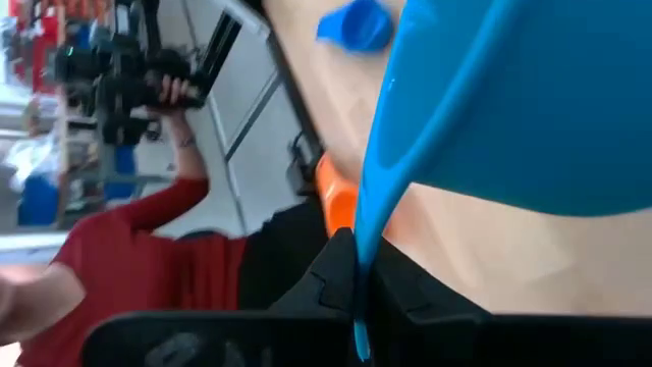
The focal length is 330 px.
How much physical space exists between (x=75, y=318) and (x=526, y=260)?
2.188ft

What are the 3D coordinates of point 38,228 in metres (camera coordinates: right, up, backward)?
(-2.354, -0.388, -2.706)

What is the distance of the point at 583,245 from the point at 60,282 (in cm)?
73.2

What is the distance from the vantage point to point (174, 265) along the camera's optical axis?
0.643m

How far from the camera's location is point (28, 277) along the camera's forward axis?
0.549 metres

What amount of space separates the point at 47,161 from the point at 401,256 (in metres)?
3.332

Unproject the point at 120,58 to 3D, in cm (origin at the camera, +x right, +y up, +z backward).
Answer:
(-35.0, 21.3, -56.7)

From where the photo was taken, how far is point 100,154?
2.854 meters

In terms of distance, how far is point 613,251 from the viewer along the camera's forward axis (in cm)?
22.9

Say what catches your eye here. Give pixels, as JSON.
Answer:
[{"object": "light blue cup", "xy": [509, 102]}]

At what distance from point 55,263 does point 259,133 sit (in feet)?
5.399

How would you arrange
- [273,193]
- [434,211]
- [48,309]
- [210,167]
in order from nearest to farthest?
1. [434,211]
2. [48,309]
3. [273,193]
4. [210,167]

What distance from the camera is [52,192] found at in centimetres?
258.6

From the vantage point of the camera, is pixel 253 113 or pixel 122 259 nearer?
pixel 122 259

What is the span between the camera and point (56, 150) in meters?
2.597

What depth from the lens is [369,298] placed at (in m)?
0.083

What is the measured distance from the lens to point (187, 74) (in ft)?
2.304

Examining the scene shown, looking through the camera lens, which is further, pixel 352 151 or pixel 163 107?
pixel 163 107
